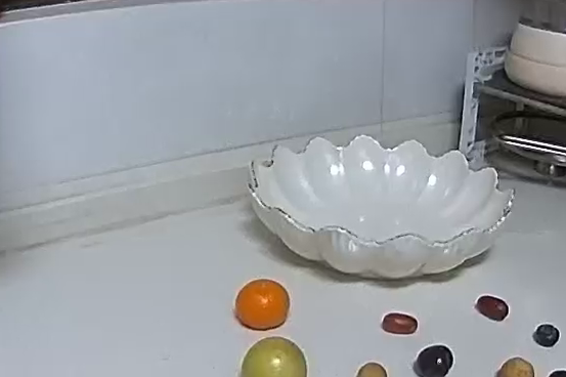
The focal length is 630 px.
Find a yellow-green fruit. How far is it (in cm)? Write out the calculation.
Location: (276, 366)
Edge pixels: (241, 371), (306, 371)
Size in pixels = 306 − 241 = 65 px
Physical size ≈ 4.7 cm
Depth = focal length × physical size / size in pixels = 630 × 4.7 / 65 = 45.6 cm
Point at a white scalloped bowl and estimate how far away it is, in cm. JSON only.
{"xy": [361, 209], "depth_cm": 72.4}
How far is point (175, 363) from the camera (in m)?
0.499
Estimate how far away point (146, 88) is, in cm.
69.5
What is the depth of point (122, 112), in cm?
69.4
